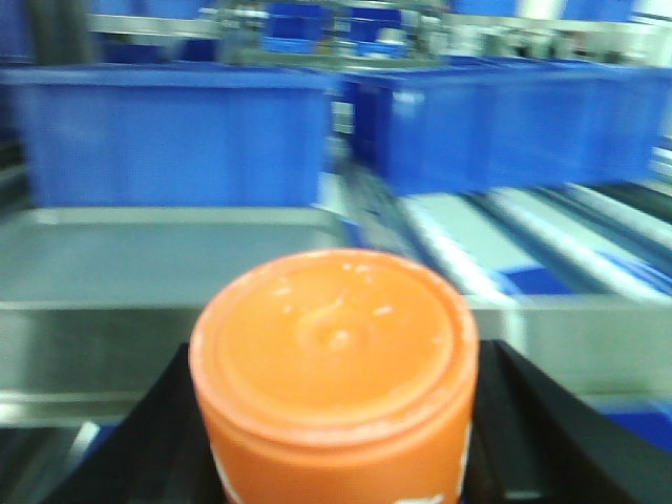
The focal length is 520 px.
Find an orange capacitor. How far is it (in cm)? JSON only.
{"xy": [335, 369], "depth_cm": 7.9}
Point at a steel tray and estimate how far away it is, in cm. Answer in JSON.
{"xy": [158, 263], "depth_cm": 48.8}
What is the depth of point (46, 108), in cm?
54.4
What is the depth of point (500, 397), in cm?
10.4
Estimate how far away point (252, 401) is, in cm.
7.4
